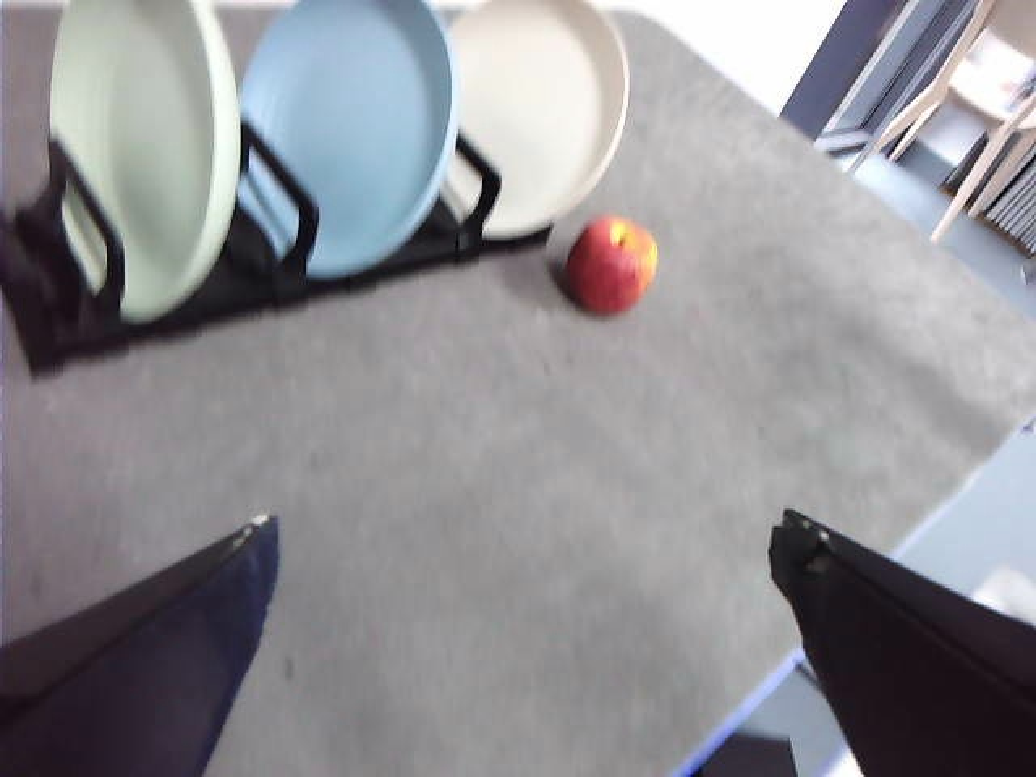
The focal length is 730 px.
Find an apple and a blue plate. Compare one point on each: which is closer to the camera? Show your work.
Apple: at (612, 259), depth ≈ 56.9 cm
Blue plate: at (350, 81), depth ≈ 49.1 cm
Depths: 49.1 < 56.9
Answer: blue plate
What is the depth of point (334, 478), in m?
0.427
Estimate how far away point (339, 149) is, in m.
0.491
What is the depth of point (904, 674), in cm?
9.7
